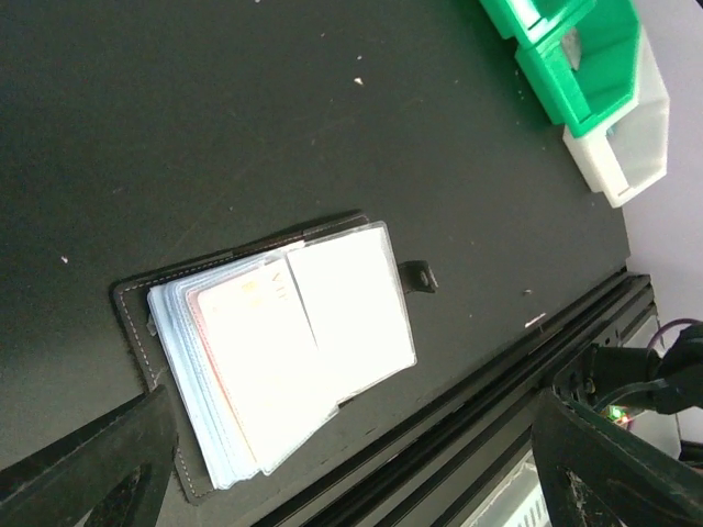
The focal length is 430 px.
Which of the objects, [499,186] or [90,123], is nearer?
[90,123]

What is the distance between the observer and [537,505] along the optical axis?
0.38 metres

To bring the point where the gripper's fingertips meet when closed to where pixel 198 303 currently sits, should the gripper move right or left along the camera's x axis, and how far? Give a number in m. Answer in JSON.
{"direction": "left", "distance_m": 0.068}

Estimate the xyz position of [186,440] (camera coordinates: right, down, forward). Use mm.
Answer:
(-75, 78, 193)

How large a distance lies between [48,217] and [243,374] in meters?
0.10

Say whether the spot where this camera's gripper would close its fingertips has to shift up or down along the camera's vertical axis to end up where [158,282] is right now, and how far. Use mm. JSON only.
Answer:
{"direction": "up", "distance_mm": 26}

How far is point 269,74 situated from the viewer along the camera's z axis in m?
0.24

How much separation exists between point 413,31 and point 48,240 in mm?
295

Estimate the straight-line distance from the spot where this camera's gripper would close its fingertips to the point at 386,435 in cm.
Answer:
22.0

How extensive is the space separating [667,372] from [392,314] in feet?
0.99

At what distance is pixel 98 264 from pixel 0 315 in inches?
1.46

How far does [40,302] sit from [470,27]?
0.40 m

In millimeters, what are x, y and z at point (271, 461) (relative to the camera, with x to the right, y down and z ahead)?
(-38, 92, 203)

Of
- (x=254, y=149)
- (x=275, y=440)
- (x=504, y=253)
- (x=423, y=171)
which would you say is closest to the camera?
(x=275, y=440)

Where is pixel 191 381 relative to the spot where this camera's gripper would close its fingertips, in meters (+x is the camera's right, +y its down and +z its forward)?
(-0.070, 0.017, 0.090)

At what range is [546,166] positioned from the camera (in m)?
0.47

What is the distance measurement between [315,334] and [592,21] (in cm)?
54.0

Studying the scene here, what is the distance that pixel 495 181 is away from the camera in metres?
0.39

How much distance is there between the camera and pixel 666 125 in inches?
20.96

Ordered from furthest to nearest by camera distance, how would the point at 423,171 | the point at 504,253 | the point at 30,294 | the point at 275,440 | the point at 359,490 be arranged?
the point at 504,253 → the point at 423,171 → the point at 359,490 → the point at 275,440 → the point at 30,294

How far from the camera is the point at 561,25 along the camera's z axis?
392 millimetres

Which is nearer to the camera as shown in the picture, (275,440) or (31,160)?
(31,160)

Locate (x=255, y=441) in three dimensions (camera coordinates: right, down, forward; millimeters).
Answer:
(-45, 81, 198)

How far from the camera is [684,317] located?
2.169 feet

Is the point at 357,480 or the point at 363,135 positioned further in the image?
the point at 363,135

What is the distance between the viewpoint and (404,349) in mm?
268

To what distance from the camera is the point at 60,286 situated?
6.65 inches
